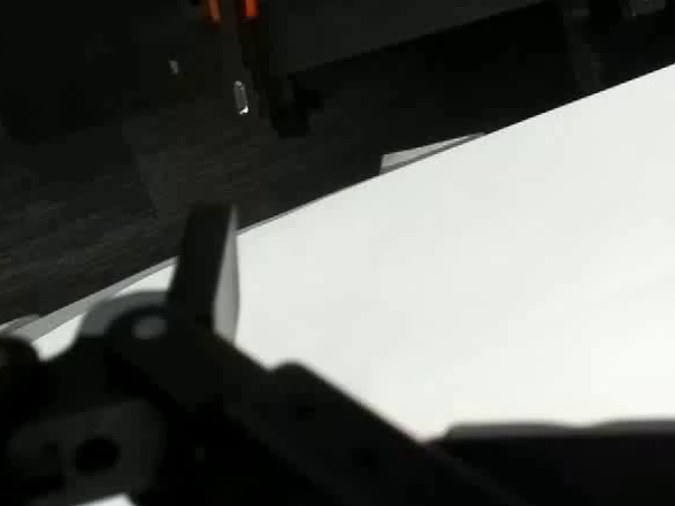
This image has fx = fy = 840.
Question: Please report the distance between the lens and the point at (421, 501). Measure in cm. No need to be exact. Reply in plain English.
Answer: Along the camera's viewing axis, the point at (421, 501) is 8cm out.

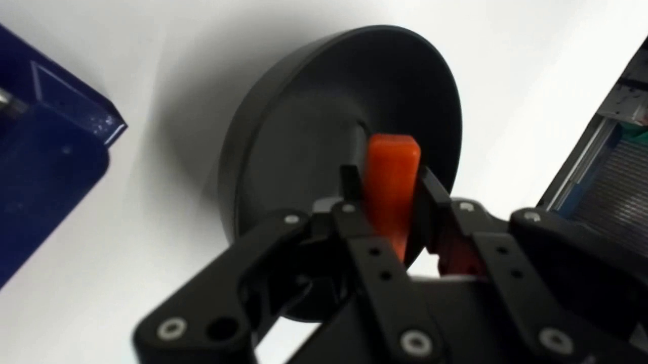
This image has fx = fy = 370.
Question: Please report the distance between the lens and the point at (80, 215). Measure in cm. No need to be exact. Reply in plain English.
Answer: Along the camera's viewing axis, the point at (80, 215) is 19cm out.

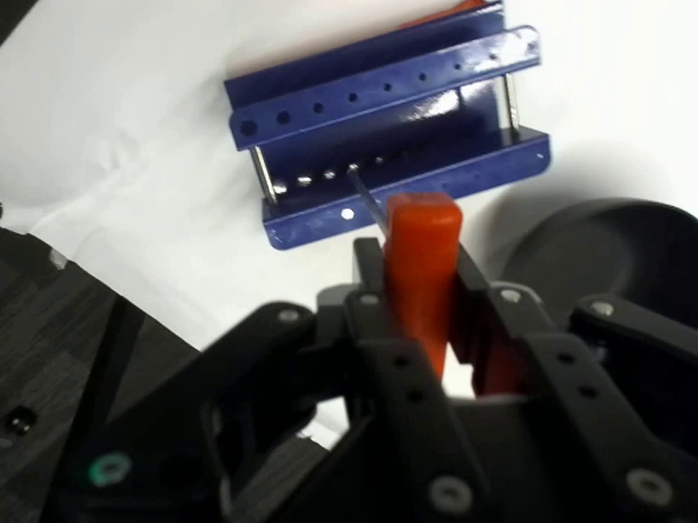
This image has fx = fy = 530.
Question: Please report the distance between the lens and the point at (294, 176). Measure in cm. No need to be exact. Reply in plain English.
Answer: Along the camera's viewing axis, the point at (294, 176) is 35cm out.

